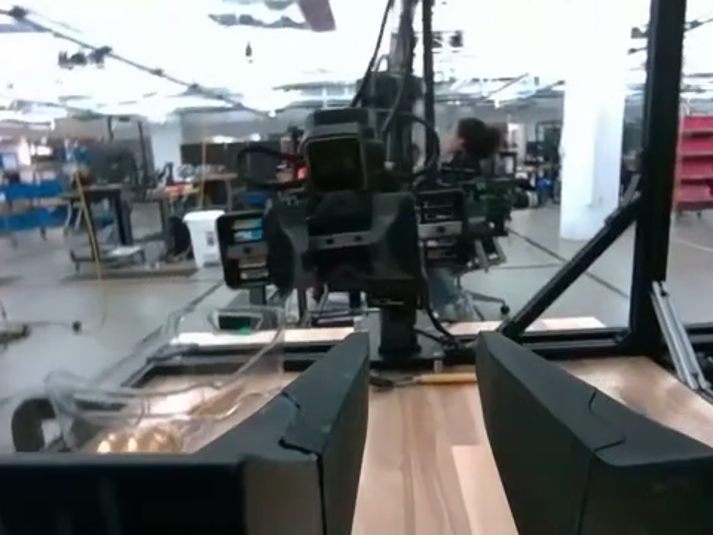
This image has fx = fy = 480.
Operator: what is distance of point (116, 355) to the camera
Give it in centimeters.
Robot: 307.0 cm.
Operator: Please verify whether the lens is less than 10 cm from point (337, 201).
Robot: No.
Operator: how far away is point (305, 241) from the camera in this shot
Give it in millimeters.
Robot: 326 mm.
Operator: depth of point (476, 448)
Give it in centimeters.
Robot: 49.8 cm.
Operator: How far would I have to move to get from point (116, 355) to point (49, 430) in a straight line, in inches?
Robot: 110.3 in.
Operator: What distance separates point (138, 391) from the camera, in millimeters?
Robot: 503 mm.
